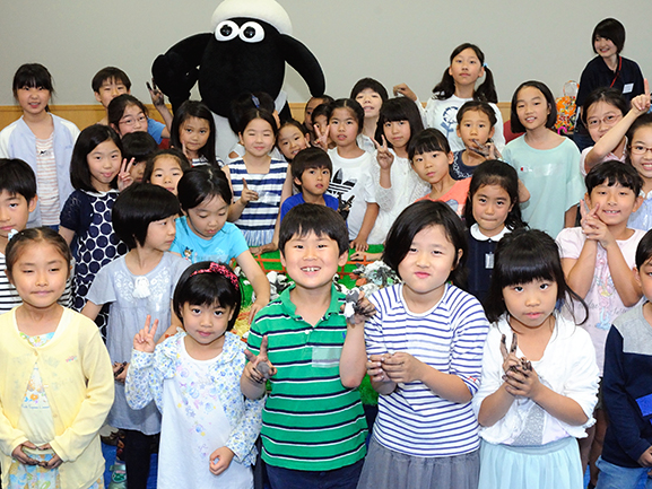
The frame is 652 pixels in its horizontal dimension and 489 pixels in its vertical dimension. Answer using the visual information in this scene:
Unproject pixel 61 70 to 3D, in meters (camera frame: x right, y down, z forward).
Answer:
(-2.34, -1.54, 5.94)

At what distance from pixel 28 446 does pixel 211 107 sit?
8.77ft

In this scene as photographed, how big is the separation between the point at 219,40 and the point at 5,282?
91.8 inches

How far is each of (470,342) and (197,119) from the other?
2259mm

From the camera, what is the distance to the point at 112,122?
12.0 feet

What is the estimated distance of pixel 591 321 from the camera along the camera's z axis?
2138 millimetres

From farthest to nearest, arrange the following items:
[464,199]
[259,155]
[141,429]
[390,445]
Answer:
1. [259,155]
2. [464,199]
3. [141,429]
4. [390,445]

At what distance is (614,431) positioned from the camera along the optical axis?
1.89 metres

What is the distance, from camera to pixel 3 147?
343 cm

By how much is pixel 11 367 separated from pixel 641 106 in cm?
237

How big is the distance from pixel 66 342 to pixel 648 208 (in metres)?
2.05

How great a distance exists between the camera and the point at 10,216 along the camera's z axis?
2.32m

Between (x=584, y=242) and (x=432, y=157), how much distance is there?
0.87m

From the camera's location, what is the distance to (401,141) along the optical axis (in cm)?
334

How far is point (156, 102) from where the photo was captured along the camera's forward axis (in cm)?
406

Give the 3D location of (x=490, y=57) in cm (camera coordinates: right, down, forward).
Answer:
(151, -172, 608)

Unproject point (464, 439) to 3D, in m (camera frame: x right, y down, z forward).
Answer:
(0.35, 0.49, 1.67)

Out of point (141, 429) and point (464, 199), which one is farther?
point (464, 199)

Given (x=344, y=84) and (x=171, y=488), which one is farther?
(x=344, y=84)

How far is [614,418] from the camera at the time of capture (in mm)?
1868

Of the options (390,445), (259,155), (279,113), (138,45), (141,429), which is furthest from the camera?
(138,45)

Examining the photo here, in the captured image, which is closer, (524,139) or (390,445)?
(390,445)

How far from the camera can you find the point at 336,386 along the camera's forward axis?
1.73m
